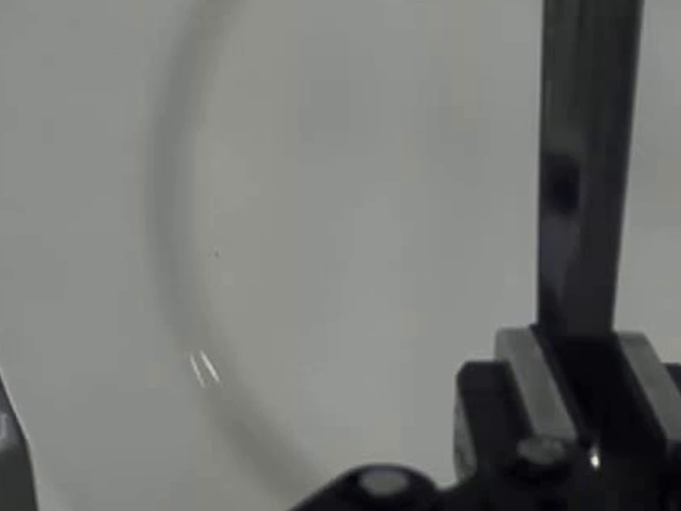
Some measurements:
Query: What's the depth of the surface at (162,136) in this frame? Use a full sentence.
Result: From where the picture was taken, the surface at (162,136) is about 250 millimeters away.
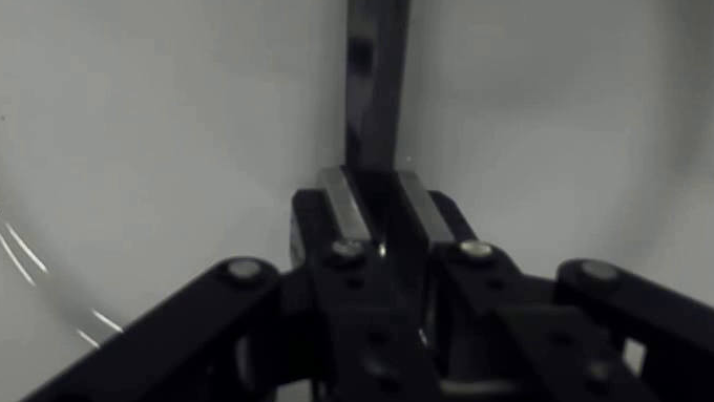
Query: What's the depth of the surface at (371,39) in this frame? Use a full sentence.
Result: From where the picture was taken, the surface at (371,39) is about 162 millimeters away.
